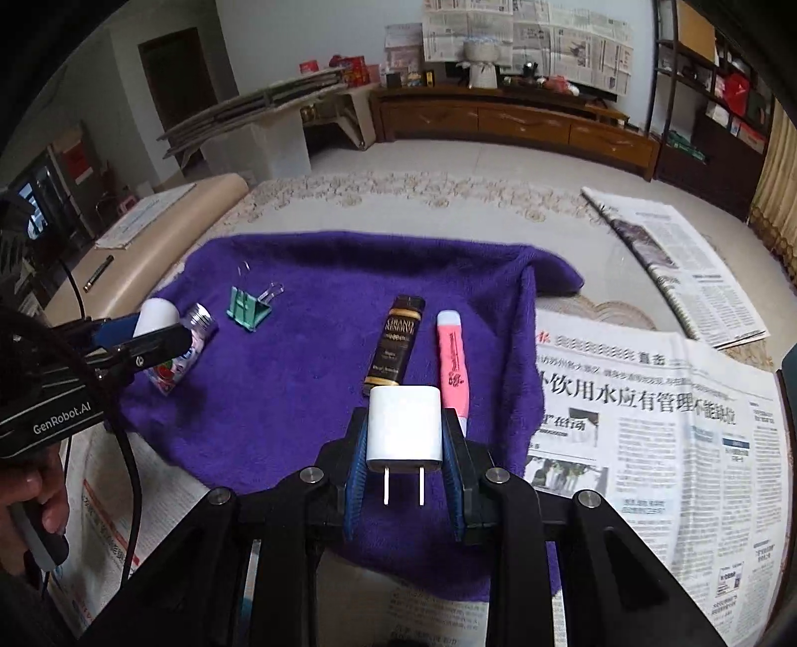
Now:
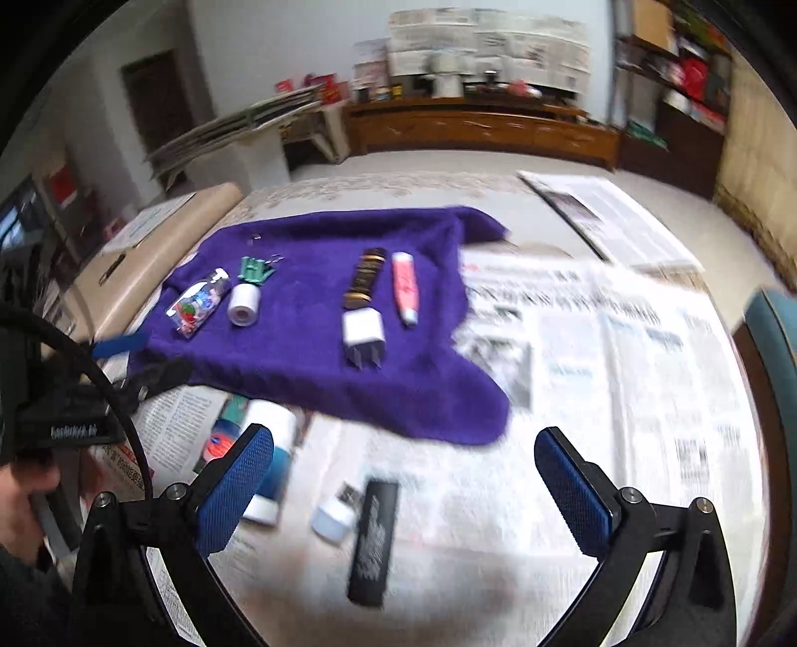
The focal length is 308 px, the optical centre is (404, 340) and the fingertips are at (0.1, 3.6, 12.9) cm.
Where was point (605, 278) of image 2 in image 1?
[691, 362]
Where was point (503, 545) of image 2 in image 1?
out of view
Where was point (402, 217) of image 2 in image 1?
[448, 252]
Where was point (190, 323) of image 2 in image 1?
[165, 379]
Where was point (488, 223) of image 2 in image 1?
[564, 272]
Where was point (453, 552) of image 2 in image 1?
out of view
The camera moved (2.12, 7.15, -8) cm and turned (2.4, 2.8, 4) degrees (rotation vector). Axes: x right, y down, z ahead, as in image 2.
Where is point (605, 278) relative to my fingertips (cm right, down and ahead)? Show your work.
Same point in image 1: (691, 362)
Lens distortion: too large to triangulate
Depth: about 25.4 cm
Right of the camera: about 20.1 cm
Down from the camera: about -6.1 cm
From the fingertips = (right, down, depth) - fingertips = (20.1, -6.1, 25.4) - (0.1, 3.6, 12.9) = (20.0, -9.7, 12.5) cm
If I closed now, would that point be between the fingertips? no
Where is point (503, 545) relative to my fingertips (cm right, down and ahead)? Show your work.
Same point in image 1: out of view, so can't triangulate
Depth: about 14.1 cm
Right of the camera: about 5.7 cm
Down from the camera: about 11.8 cm
From the fingertips = (right, down, depth) - fingertips = (5.7, 11.8, 14.1) - (0.1, 3.6, 12.9) = (5.6, 8.2, 1.2) cm
If I closed now, would that point be between the fingertips? no
